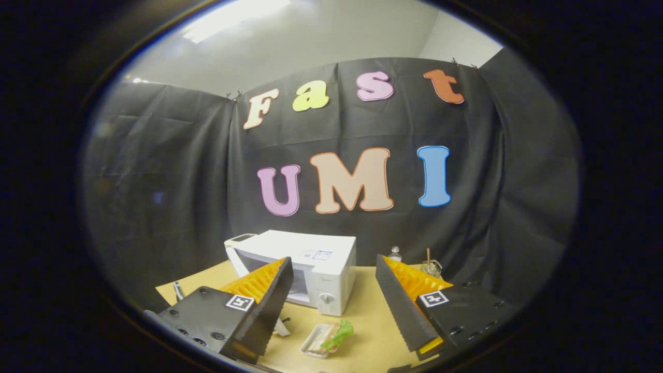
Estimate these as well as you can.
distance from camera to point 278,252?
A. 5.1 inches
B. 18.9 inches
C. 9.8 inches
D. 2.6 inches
B. 18.9 inches
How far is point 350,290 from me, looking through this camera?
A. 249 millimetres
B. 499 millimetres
B. 499 millimetres
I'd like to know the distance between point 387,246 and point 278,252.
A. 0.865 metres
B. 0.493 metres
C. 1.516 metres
B. 0.493 metres
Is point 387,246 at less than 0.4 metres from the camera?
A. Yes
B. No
B. No
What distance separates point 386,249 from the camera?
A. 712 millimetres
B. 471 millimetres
A. 712 millimetres
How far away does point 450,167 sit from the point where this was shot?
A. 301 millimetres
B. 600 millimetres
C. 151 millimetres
B. 600 millimetres
